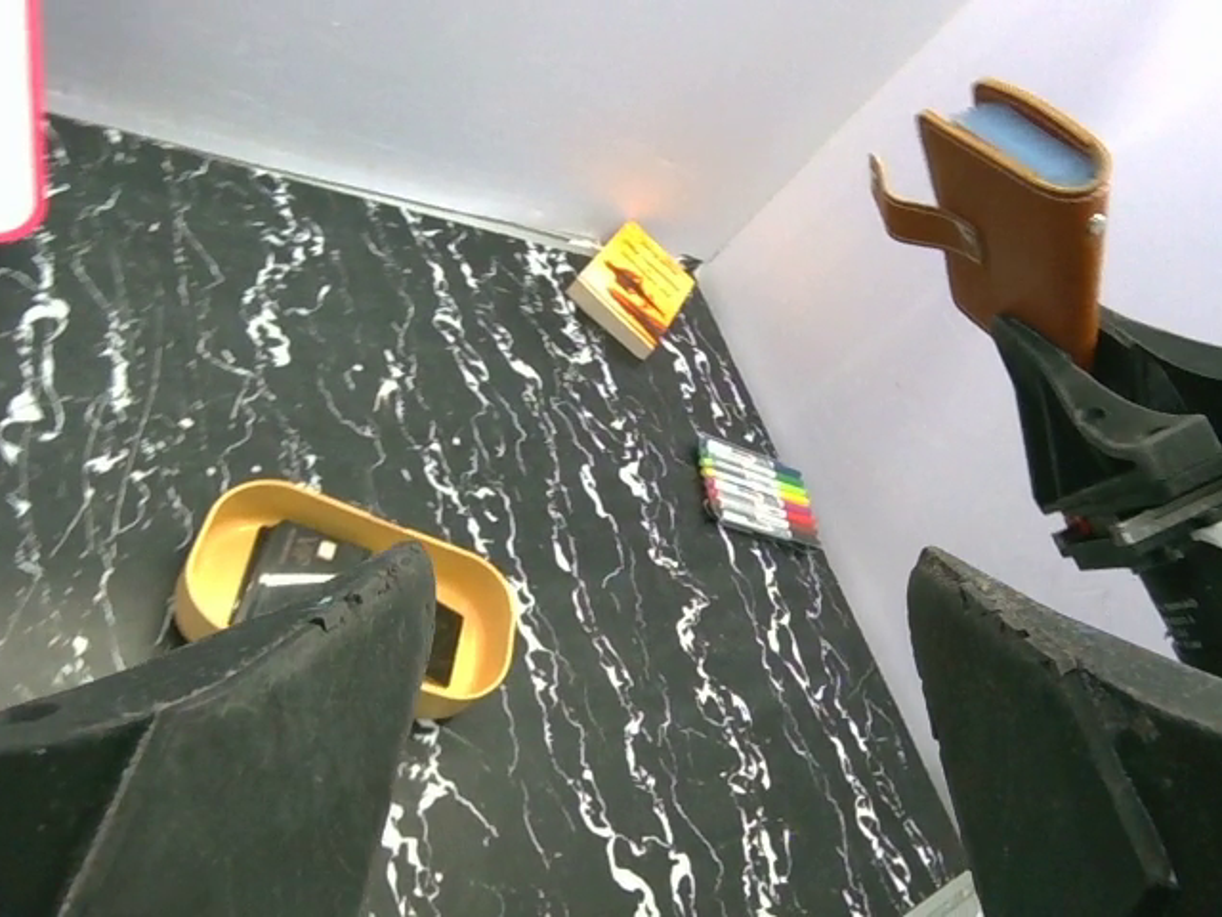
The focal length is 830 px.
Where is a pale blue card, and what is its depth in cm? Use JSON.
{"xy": [1033, 146], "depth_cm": 26.3}
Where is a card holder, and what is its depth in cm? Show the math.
Location: (1018, 220)
Edges: (922, 111), (1098, 297)
Size in the image = √((1098 - 922)² + (297 - 111)²) = 256 px
Actual size ≈ 8.7 cm
Distance = focal length · actual size / size in the image = 830 · 8.7 / 256 = 28.2 cm
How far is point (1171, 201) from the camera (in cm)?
69.1
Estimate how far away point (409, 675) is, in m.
0.14
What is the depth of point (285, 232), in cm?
65.0
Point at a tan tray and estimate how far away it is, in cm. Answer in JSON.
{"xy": [468, 640], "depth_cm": 54.8}
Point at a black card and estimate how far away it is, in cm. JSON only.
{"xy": [296, 570], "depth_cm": 47.9}
